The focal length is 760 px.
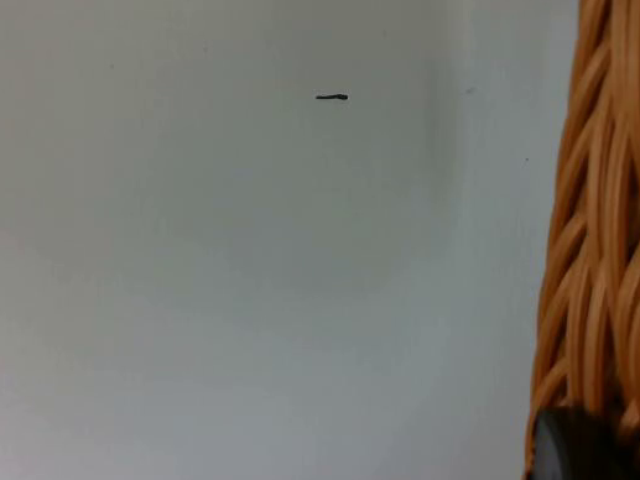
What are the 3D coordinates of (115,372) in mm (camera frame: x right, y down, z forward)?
(-85, 55, 314)

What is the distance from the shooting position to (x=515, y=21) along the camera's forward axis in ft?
1.15

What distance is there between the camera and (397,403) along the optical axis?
14.69 inches

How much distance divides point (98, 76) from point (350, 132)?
0.352 feet

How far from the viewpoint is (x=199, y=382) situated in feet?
1.08

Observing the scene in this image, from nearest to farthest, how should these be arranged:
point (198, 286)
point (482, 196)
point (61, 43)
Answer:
point (61, 43), point (198, 286), point (482, 196)

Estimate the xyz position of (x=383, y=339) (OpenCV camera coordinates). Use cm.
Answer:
(3.0, 4.8, 36.1)

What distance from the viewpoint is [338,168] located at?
1.092 feet

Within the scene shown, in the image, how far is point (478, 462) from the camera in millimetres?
401

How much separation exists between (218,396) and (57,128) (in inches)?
5.22

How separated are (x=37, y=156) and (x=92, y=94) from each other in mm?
31

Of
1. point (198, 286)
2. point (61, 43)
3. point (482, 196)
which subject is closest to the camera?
point (61, 43)

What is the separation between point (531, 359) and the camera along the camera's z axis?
0.40 m

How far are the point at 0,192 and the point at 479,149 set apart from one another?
0.21m

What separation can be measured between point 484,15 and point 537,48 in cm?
3.3

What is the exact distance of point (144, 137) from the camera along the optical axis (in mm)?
298

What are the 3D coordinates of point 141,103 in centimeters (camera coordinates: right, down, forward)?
(-6.9, -5.3, 29.5)

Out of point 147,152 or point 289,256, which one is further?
point 289,256

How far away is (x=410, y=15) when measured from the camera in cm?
33.0

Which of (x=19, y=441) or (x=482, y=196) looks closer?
(x=19, y=441)

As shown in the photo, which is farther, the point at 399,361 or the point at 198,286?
the point at 399,361

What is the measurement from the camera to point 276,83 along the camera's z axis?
0.31m

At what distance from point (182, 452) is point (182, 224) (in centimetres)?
10.3
